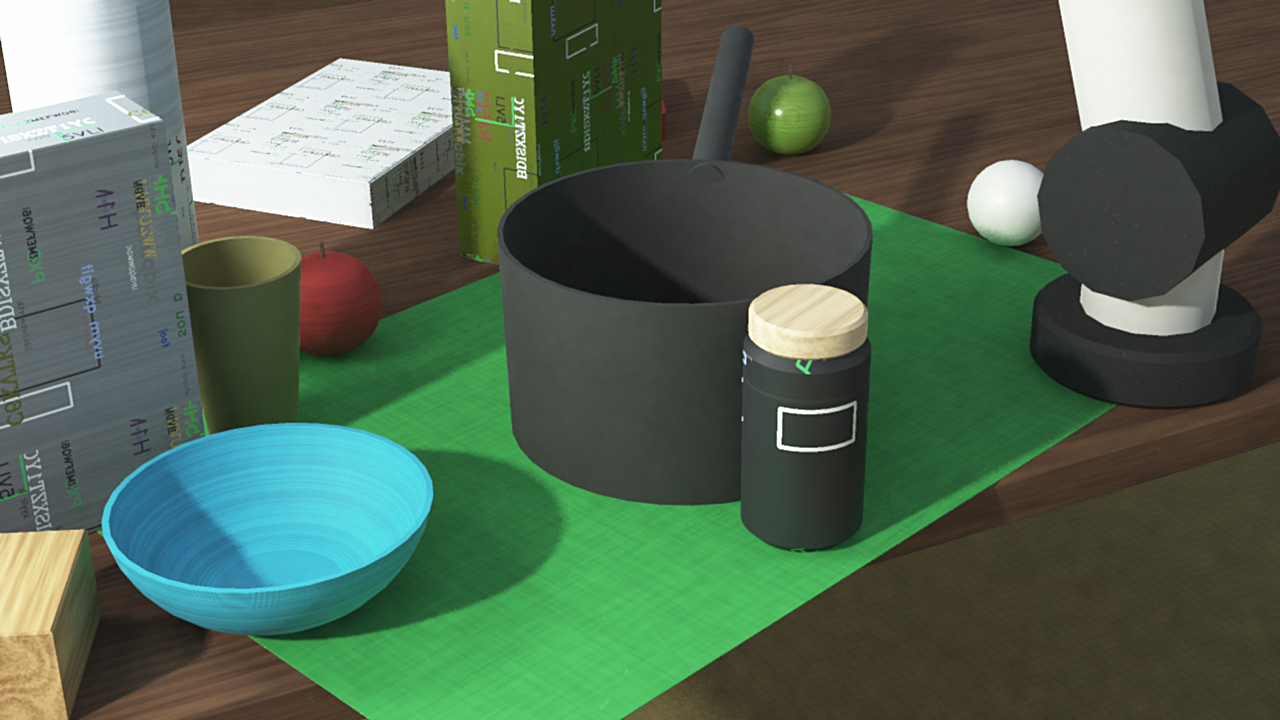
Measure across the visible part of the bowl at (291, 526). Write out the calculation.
Physical size ≈ 14.7 cm
Edges: (113, 553), (430, 505)
Size in the image = √((430 - 113)² + (553 - 505)²) = 321 px
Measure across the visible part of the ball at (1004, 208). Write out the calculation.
Physical size ≈ 5.4 cm
Edges: (1003, 244), (1006, 161)
Size in the image = √((1006 - 1003)² + (244 - 161)²) = 83 px
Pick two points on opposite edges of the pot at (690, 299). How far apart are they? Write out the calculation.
Physical size ≈ 22.7 cm
Edges: (516, 441), (830, 186)
Size in the image = √((830 - 516)² + (441 - 186)²) = 405 px
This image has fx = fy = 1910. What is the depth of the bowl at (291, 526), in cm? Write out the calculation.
Depth = focal length · physical size / size in the image = 1910 · 14.7 / 321 = 87.5 cm
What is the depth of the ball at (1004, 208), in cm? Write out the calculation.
Depth = focal length · physical size / size in the image = 1910 · 5.4 / 83 = 124.3 cm
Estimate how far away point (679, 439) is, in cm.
96.7
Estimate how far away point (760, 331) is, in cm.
90.0
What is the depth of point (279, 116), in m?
1.422
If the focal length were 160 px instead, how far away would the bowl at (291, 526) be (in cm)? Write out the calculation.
Depth = focal length · physical size / size in the image = 160 · 14.7 / 321 = 7.3 cm
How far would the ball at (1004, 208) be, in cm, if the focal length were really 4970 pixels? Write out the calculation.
Depth = focal length · physical size / size in the image = 4970 · 5.4 / 83 = 323.3 cm
